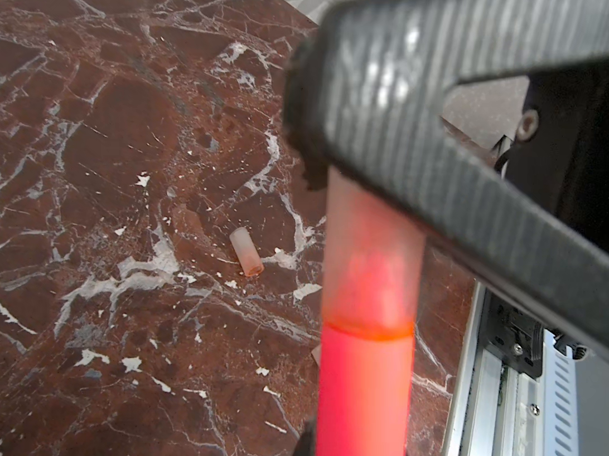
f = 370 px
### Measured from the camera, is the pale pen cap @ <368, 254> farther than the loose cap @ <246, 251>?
No

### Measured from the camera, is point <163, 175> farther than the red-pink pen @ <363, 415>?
Yes

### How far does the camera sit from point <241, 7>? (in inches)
21.4 in

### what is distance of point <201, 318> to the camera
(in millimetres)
277 mm

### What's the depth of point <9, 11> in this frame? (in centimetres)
38.7 cm

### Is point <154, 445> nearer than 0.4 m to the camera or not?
Yes

